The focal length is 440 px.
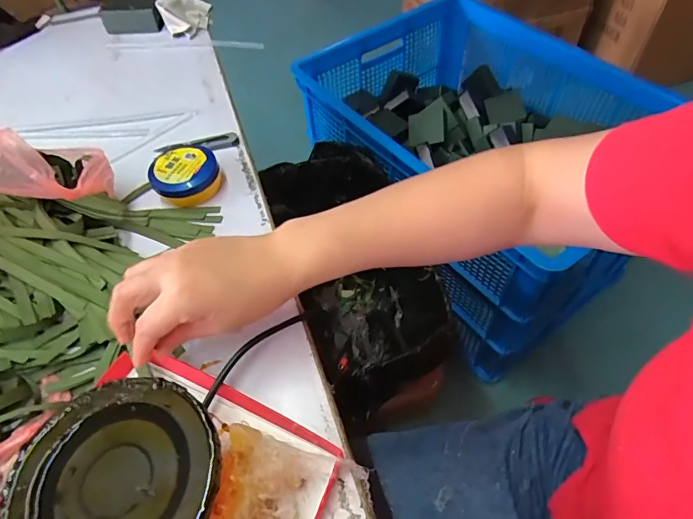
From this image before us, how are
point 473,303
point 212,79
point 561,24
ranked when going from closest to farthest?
point 212,79
point 473,303
point 561,24

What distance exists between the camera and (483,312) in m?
0.980

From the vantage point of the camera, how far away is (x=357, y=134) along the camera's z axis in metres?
0.951

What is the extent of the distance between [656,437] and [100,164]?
490 mm

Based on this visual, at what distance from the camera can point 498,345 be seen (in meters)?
0.962

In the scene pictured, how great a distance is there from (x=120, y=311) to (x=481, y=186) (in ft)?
0.918

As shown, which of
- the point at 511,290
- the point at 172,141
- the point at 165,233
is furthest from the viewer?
the point at 511,290

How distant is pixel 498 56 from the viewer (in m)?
1.199

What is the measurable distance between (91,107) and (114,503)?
550 millimetres

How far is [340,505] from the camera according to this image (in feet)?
1.000

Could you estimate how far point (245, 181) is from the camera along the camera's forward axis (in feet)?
1.649

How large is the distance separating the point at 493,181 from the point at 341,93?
3.124ft

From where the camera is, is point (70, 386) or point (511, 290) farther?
point (511, 290)

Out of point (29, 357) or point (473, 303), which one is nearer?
point (29, 357)

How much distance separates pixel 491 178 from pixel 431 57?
1074 millimetres

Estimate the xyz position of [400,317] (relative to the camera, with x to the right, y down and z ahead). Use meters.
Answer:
(0.131, 0.140, 1.051)

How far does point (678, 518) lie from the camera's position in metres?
0.205

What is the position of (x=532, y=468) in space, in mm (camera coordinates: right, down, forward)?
(176, 198, 409)

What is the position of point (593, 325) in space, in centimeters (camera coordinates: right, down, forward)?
(56.5, 15.0, 99.1)

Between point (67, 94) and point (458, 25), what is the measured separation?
974 mm

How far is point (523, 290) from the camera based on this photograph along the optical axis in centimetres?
82.4

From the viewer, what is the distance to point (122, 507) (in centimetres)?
24.5

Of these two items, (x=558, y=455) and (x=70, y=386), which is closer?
(x=70, y=386)
